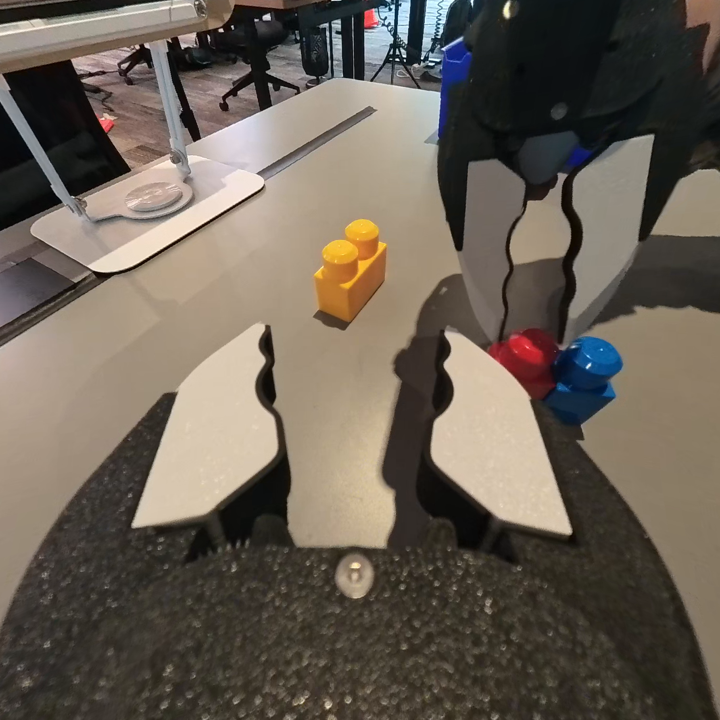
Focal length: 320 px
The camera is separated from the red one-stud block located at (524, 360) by 0.18 meters.
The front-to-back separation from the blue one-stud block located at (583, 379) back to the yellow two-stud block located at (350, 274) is 0.06 meters.
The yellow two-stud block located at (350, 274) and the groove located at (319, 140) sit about 0.38 meters from each other.
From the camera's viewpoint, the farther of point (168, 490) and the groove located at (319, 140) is the groove located at (319, 140).
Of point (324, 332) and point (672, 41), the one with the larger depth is point (324, 332).
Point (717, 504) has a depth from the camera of 0.19 meters.
